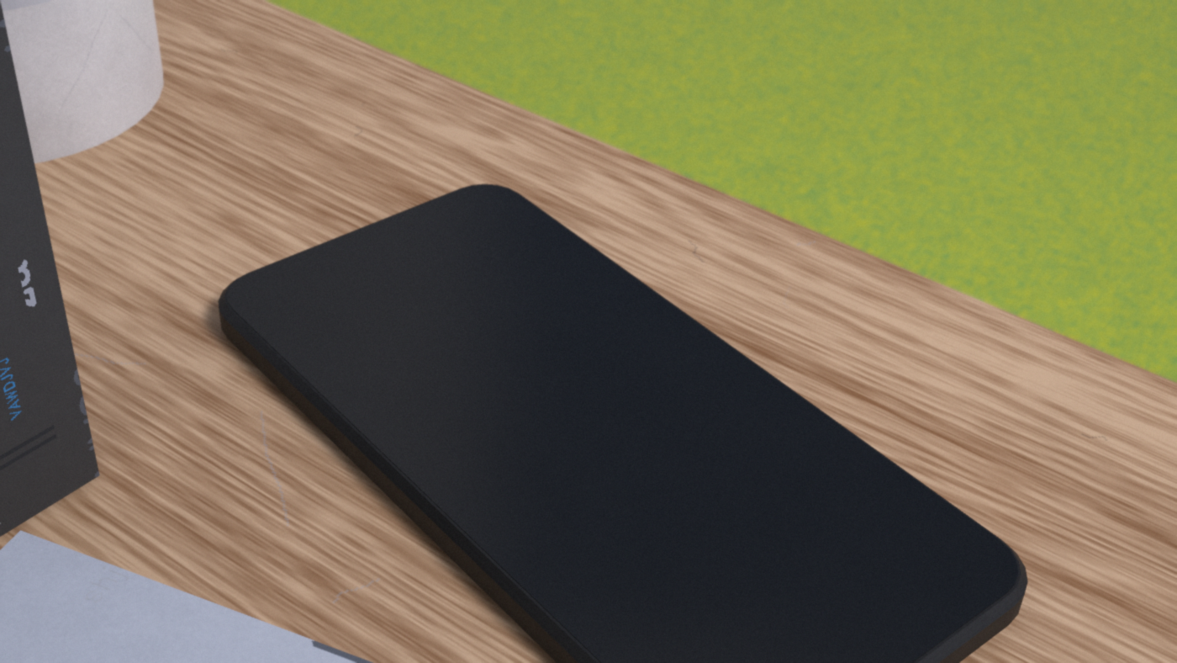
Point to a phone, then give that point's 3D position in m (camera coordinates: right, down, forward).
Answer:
(610, 451), at (0.004, 0.022, 0.286)

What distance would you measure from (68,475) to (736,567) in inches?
4.78

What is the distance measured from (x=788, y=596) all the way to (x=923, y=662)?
2.5cm

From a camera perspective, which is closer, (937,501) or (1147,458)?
(937,501)

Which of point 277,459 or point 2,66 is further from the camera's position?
point 277,459

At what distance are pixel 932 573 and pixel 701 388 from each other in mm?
60

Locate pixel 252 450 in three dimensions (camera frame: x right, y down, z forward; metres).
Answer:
(-0.064, 0.023, 0.294)

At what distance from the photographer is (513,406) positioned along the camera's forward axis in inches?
11.59

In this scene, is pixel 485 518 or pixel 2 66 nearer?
pixel 2 66

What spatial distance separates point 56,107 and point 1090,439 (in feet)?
0.802

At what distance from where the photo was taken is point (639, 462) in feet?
0.930

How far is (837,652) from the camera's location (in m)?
0.250

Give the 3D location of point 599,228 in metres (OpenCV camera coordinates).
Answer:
(0.002, -0.024, 0.358)

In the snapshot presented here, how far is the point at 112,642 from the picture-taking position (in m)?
0.221

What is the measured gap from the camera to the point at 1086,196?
214.4 cm

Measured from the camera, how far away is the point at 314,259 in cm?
32.9

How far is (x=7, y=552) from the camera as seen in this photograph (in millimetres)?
234

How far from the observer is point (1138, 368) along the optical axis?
1.067ft
